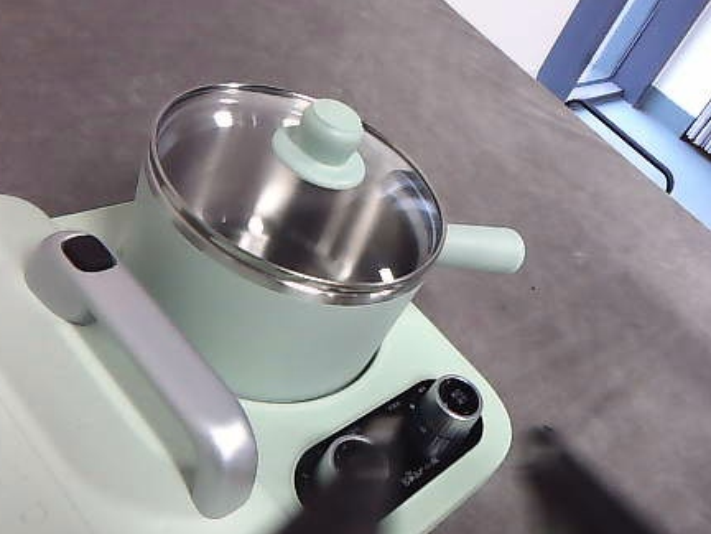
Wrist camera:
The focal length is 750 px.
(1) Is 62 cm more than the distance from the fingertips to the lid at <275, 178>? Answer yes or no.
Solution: yes
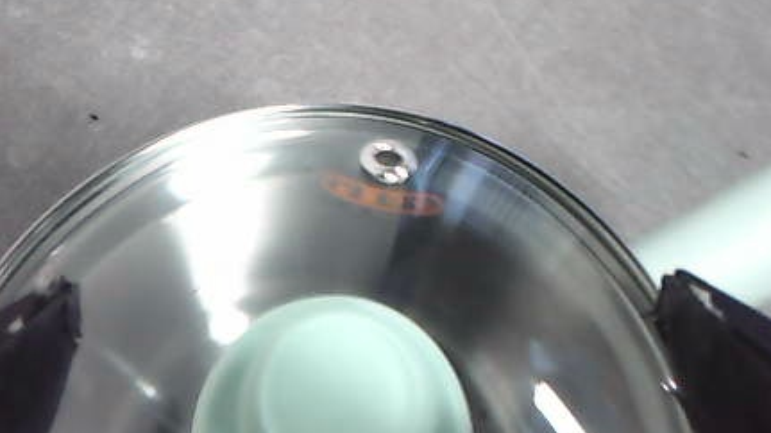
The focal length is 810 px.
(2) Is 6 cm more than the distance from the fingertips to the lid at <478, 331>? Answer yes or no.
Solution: no
